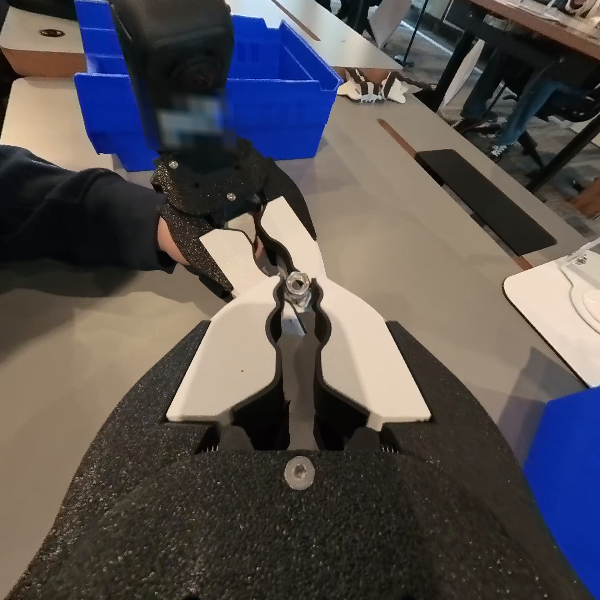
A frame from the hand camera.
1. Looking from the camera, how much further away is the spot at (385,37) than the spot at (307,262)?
Subtracting the depth of the spot at (307,262) from that of the spot at (385,37) gives 229.4 centimetres.
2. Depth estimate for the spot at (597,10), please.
In this image, the depth of the spot at (597,10) is roughly 117.2 centimetres.
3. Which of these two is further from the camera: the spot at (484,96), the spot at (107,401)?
Looking at the spot at (484,96) and the spot at (107,401), the one further back is the spot at (484,96).
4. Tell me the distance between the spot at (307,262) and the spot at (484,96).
The real-world distance between the spot at (307,262) and the spot at (484,96) is approximately 254.4 centimetres.
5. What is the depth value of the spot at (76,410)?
Seen from the camera, the spot at (76,410) lies at a depth of 18.2 centimetres.
